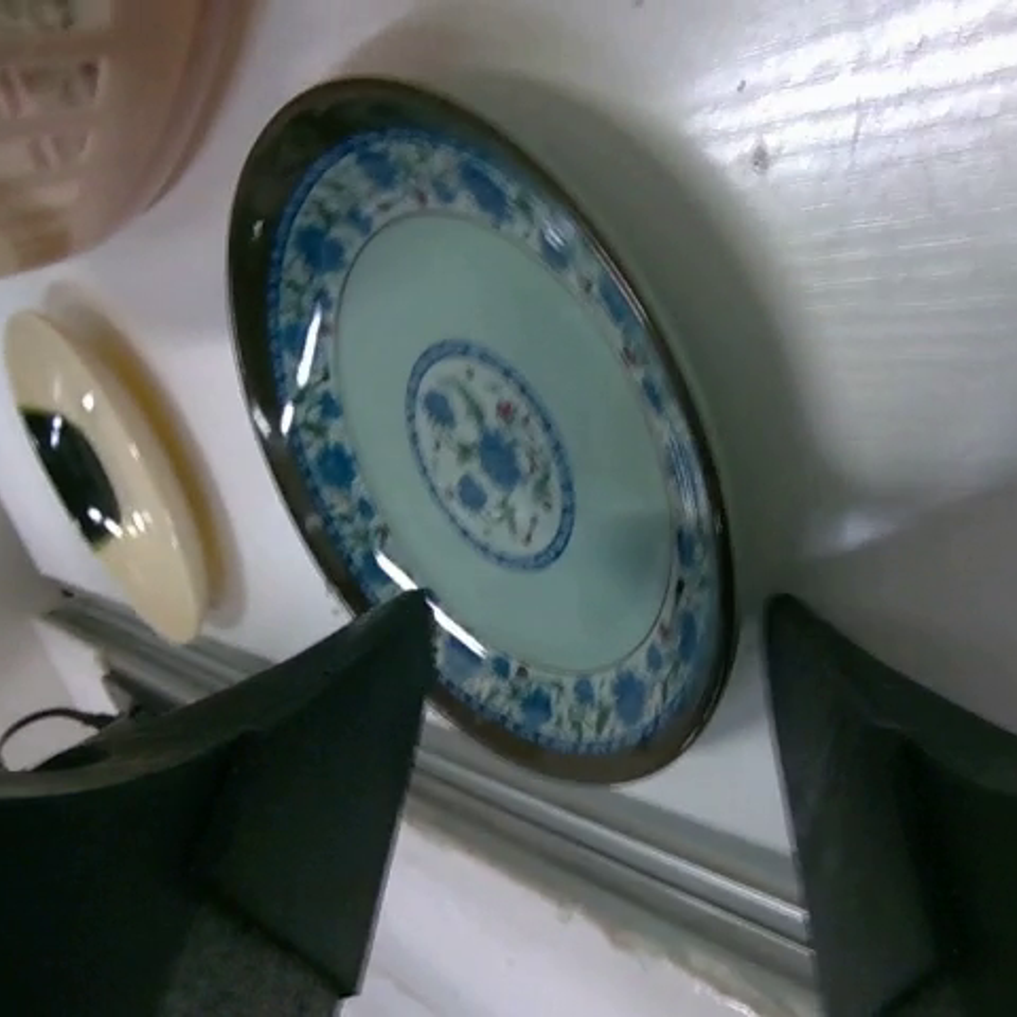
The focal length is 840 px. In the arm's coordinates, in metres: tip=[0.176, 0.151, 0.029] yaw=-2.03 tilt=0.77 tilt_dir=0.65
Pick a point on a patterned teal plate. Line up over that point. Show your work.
Patterned teal plate: pixel (475, 422)
Going straight down, the gripper lands at: (660, 564)
Gap right in the picture ~ -0.051 m
Gap up in the picture ~ 0.014 m
Picture right, in the arm's axes = (cos(yaw), sin(yaw)) = (cos(-2.03), sin(-2.03)) = (-0.443, -0.896)
Picture up, in the arm's axes = (-sin(yaw), cos(yaw)) = (0.896, -0.443)
Move = gap right * picture right + gap up * picture up = -0.051 * (-0.443, -0.896) + 0.014 * (0.896, -0.443) = (0.035, 0.039) m
Goal = tip + move = (0.176, 0.151) + (0.035, 0.039) = (0.211, 0.190) m
Length of the move = sqrt(0.035**2 + 0.039**2) = 0.052 m
Already lined up (within 0.02 m)? 0.052 >= 0.02, so no
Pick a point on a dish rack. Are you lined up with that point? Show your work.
Dish rack: pixel (70, 104)
Going straight down, the gripper lands at: (660, 564)
Gap right in the picture ~ -0.123 m
Gap up in the picture ~ 0.075 m
Picture right, in the arm's axes = (cos(yaw), sin(yaw)) = (cos(-2.03), sin(-2.03)) = (-0.443, -0.896)
Picture up, in the arm's axes = (-sin(yaw), cos(yaw)) = (0.896, -0.443)
Move = gap right * picture right + gap up * picture up = -0.123 * (-0.443, -0.896) + 0.075 * (0.896, -0.443) = (0.122, 0.077) m
Goal = tip + move = (0.176, 0.151) + (0.122, 0.077) = (0.298, 0.228) m
Length of the move = sqrt(0.122**2 + 0.077**2) = 0.144 m
Lined up (within 0.02 m)? 0.144 >= 0.02, so no
